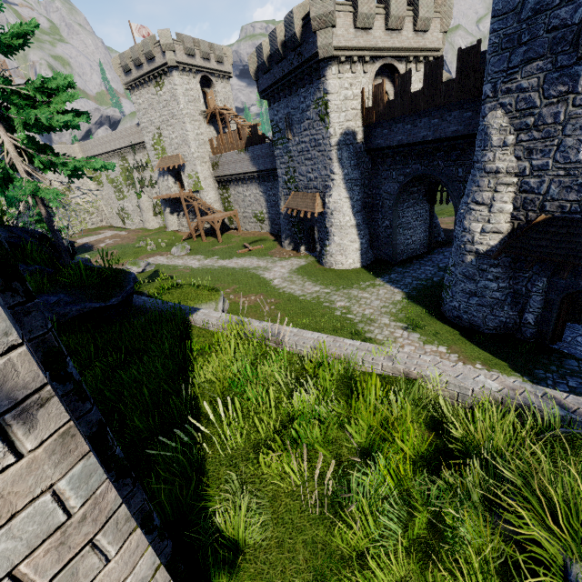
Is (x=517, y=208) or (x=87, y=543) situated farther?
(x=517, y=208)

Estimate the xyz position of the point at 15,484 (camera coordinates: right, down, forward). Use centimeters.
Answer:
(-98, 69, 104)

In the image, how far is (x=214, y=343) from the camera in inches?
271

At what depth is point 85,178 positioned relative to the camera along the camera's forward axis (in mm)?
58094

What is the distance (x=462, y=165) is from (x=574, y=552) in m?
18.2

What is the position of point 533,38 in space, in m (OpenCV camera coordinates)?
(8.08, -8.41, 9.70)

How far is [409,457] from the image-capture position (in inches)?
141

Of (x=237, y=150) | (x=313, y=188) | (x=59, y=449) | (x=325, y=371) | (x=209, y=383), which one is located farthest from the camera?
(x=237, y=150)

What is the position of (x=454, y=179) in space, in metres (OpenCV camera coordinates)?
(9.44, -6.44, 16.83)

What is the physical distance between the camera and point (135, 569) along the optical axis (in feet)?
4.90

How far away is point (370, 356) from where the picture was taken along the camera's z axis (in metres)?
5.54

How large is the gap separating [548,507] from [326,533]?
208cm

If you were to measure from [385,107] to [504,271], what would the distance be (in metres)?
12.8

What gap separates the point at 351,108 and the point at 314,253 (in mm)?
12293

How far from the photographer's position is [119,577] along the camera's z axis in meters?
1.42

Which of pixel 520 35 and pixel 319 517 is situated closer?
pixel 319 517

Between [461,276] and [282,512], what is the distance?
13.8 metres

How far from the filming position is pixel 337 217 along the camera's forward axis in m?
22.0

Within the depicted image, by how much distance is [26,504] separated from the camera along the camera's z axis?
1072 mm

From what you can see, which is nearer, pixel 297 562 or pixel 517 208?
pixel 297 562

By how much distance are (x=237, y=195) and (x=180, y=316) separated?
1369 inches

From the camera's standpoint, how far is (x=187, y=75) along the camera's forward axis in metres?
35.9

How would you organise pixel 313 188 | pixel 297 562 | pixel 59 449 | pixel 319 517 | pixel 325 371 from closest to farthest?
pixel 59 449 < pixel 297 562 < pixel 319 517 < pixel 325 371 < pixel 313 188
